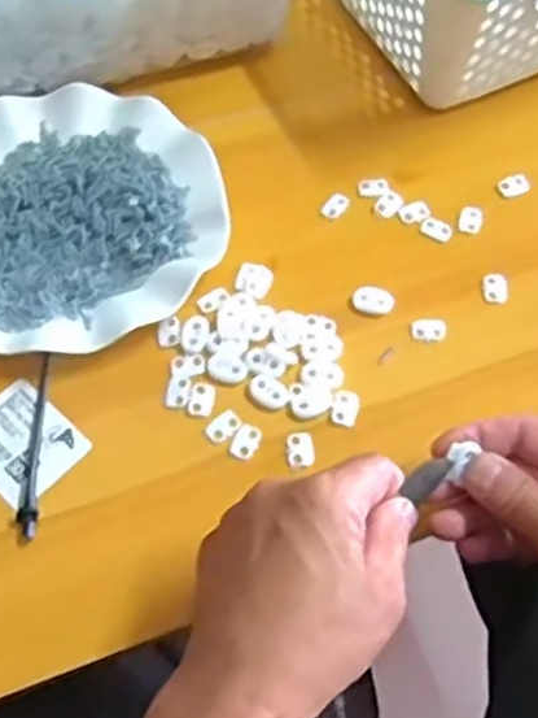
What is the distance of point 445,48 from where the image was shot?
0.526 metres

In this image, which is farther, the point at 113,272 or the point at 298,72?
the point at 298,72

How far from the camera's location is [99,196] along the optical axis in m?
0.527

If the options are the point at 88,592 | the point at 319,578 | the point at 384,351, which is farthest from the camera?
the point at 384,351

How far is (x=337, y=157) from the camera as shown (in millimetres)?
566

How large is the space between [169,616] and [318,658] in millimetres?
121

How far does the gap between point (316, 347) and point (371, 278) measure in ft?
0.196

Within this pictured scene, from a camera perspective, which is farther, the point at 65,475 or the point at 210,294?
the point at 210,294

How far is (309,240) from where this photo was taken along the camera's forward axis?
53.7 centimetres

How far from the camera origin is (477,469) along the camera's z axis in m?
0.424

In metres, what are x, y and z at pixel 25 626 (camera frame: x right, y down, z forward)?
(-0.114, 0.125, 0.436)

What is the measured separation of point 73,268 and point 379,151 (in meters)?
0.207

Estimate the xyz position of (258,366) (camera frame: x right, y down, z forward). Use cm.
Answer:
(-0.5, 0.4, 49.3)

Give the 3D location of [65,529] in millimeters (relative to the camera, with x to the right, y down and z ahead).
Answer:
(-101, 84, 460)

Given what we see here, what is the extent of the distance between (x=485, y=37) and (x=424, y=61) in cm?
4.3

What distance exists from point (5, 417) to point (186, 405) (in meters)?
0.096

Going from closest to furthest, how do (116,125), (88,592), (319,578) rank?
(319,578)
(88,592)
(116,125)

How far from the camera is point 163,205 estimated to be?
1.718ft

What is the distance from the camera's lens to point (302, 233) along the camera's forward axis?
54.0 centimetres

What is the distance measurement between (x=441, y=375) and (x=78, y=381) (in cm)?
20.1

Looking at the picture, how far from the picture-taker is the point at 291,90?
0.588 metres

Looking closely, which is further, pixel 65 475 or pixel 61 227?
pixel 61 227

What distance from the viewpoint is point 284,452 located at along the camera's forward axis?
0.474m
